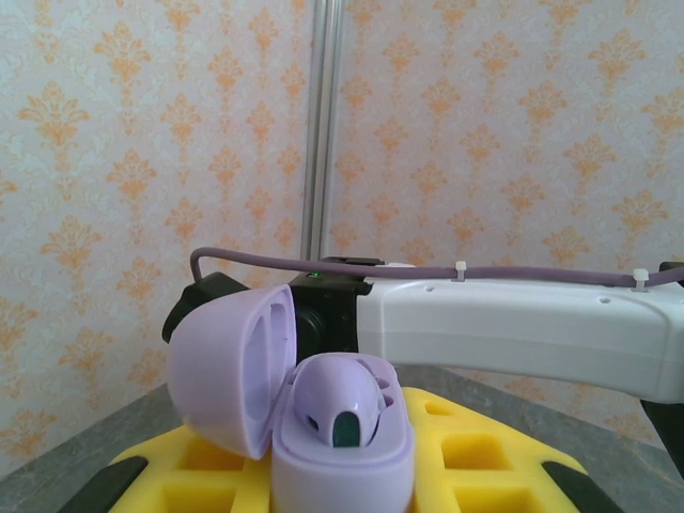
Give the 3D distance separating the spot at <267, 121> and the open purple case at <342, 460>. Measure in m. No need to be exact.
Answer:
0.63 m
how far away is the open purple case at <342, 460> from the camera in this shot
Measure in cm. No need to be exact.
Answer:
5 cm
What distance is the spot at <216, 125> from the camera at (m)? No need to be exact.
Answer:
0.55 m
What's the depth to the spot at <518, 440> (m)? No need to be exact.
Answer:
0.07 m
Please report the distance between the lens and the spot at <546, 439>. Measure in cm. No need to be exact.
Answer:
53 cm
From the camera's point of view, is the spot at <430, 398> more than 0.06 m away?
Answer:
yep
